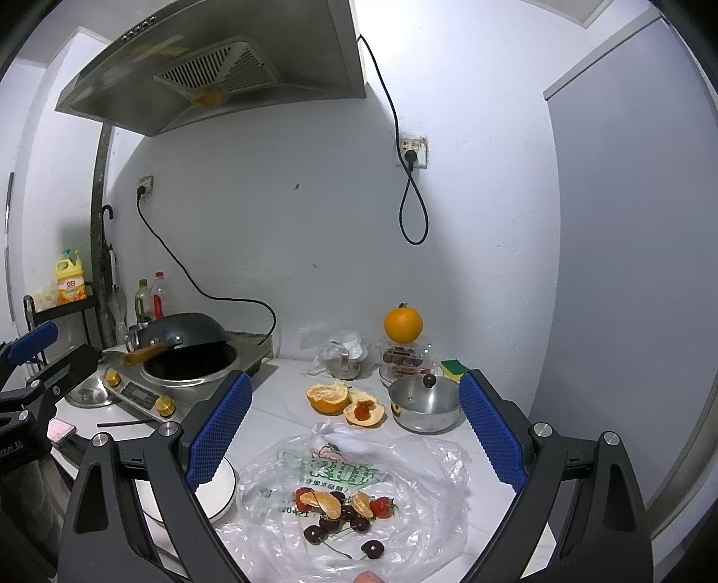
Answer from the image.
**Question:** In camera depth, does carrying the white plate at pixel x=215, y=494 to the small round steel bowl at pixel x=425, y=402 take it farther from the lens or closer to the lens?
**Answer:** Farther.

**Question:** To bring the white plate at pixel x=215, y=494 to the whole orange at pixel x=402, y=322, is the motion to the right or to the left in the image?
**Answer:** Right.

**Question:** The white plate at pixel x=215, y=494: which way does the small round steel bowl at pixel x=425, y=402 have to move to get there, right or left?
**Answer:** Left.

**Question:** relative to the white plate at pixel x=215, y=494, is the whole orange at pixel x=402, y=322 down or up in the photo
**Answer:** Up.

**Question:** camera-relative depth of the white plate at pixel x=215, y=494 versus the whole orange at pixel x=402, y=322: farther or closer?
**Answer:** Closer.

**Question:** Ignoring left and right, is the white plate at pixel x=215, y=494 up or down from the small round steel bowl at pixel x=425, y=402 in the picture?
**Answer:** Down.

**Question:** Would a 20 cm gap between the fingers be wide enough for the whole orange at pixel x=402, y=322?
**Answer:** Yes.

